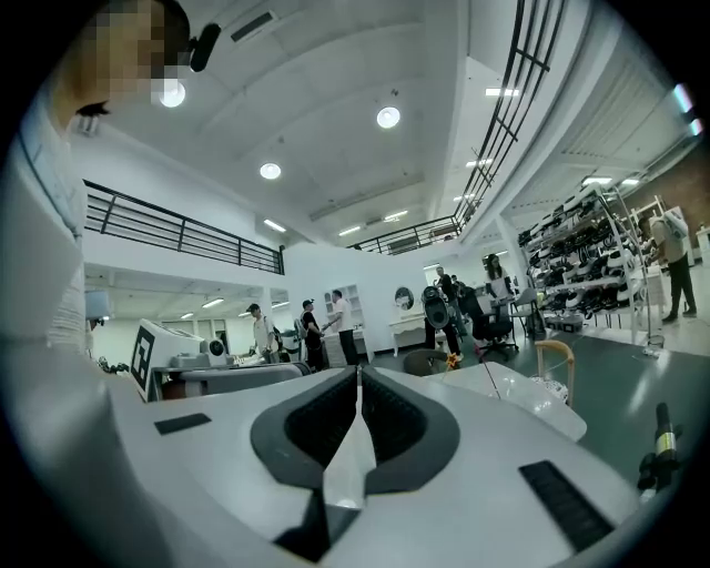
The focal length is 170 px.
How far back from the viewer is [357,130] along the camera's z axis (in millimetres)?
3590

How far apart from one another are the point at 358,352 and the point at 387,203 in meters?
6.321

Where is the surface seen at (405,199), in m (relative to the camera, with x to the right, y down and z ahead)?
(2.089, -3.907, 6.881)

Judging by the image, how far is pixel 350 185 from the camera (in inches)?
225.49

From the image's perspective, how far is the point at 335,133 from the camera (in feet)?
11.714

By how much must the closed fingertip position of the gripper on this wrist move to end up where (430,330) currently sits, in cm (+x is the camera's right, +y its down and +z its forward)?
(120.5, 67.8, 250.7)

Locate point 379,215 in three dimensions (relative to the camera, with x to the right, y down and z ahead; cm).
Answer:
(104.6, -349.2, 790.6)

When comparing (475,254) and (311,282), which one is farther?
(475,254)

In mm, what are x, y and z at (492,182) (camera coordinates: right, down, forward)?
(2908, -2268, 2736)

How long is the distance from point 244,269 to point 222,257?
0.585 metres

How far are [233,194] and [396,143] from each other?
5083mm

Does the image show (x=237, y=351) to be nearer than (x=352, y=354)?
No

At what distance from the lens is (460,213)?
485.1 cm

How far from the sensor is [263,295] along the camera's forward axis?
12.903 feet

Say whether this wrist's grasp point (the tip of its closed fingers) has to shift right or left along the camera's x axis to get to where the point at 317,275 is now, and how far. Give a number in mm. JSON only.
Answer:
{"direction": "left", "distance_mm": 1110}

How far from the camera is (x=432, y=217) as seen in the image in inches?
290.66

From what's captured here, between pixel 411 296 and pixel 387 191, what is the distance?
4698 mm

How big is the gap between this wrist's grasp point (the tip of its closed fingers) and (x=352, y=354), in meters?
3.656

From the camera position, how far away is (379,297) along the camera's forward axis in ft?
13.081

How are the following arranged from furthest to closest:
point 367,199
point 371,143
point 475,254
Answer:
point 367,199 → point 475,254 → point 371,143

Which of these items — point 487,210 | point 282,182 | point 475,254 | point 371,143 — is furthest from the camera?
point 475,254

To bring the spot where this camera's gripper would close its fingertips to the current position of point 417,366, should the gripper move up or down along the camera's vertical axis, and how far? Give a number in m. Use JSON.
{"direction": "down", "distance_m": 0.673}

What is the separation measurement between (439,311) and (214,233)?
4889 mm

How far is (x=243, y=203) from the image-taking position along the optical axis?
4.160 meters

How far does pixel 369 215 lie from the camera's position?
25.444ft

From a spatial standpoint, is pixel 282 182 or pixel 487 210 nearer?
pixel 487 210

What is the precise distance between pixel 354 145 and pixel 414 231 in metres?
3.347
